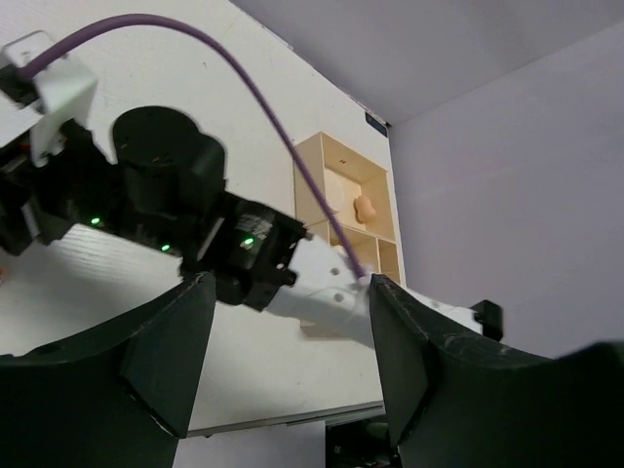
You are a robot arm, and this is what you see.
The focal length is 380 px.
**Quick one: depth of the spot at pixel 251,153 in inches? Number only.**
25.0

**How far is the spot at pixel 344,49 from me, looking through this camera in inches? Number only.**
33.2

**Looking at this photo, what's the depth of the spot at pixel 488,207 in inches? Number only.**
35.2

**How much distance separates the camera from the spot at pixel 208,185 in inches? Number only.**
10.3

